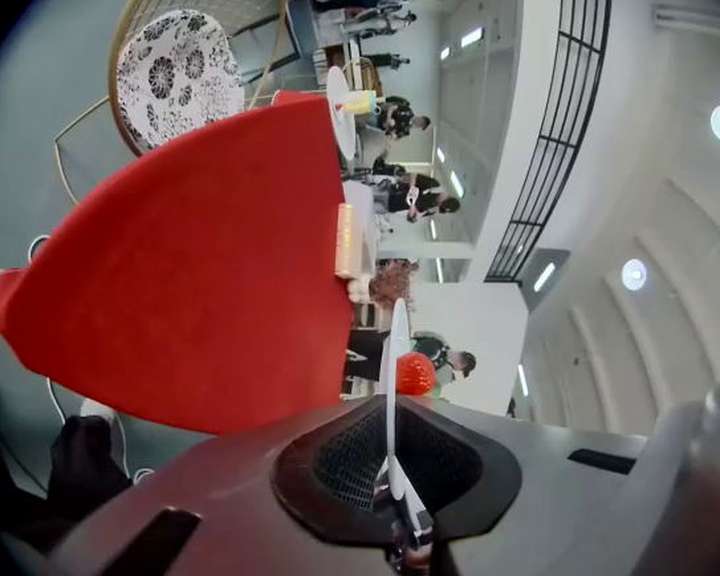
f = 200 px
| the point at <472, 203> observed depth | 11.0 ft. |
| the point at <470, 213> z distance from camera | 11.4 ft. |
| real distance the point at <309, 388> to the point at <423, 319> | 11.3 ft. |
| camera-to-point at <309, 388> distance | 1.4 ft. |
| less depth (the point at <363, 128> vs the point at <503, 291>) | The point at <363, 128>. |
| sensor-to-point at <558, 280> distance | 11.3 ft. |
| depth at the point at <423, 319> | 11.7 ft. |
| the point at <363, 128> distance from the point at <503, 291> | 13.0 ft. |
